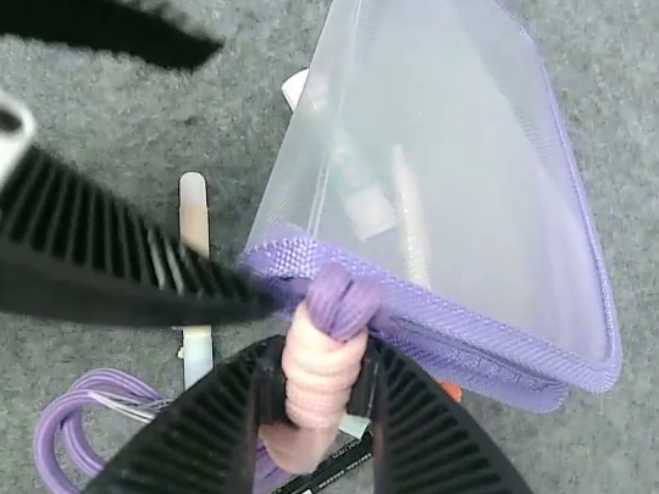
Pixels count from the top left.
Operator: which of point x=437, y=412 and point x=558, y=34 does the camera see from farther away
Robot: point x=558, y=34
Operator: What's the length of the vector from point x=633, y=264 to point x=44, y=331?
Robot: approximately 29.8 cm
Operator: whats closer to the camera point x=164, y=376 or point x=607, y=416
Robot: point x=164, y=376
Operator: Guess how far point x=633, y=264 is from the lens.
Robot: approximately 30.2 cm
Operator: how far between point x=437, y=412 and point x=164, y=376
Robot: approximately 17.1 cm
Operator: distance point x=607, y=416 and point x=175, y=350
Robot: approximately 22.5 cm
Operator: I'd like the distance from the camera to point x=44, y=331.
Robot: approximately 23.5 cm
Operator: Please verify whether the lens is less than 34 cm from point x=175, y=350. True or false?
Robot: true
